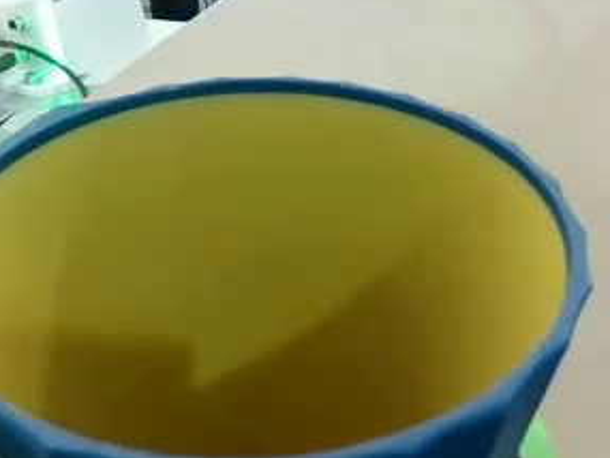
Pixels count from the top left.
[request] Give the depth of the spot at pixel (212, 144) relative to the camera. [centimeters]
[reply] I'd estimate 12 cm.
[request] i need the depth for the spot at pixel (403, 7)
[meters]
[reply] 0.50 m from the camera.
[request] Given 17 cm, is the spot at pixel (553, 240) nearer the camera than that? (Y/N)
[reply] Y
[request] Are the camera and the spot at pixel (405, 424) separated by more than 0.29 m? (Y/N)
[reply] N
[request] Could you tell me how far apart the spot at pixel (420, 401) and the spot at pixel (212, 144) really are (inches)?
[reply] Looks like 2 in.
